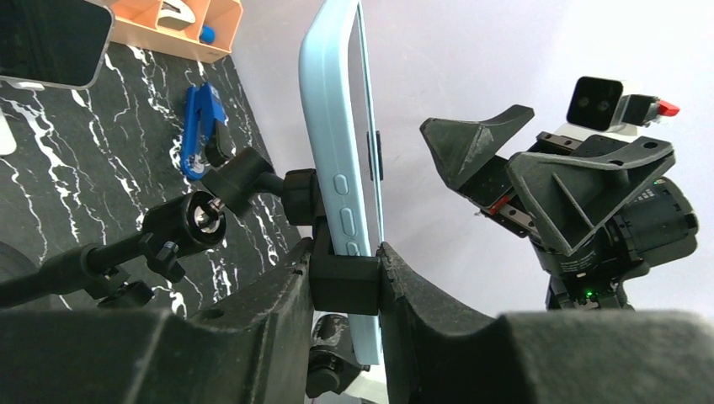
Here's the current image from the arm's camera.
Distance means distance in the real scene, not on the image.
the spot at (24,63) / the spot at (141,101) distance ... 0.189 meters
more distant of the spot at (615,287) / the spot at (162,125) ... the spot at (162,125)
proximity winner the spot at (375,311) vs the spot at (24,63) ... the spot at (375,311)
depth of the spot at (258,376) ... 0.064 meters
distance camera to the spot at (79,32) ... 0.281 meters
distance from camera to the spot at (141,101) ... 0.445 meters
Distance (the spot at (258,376), the spot at (375,311)) ... 0.072 meters
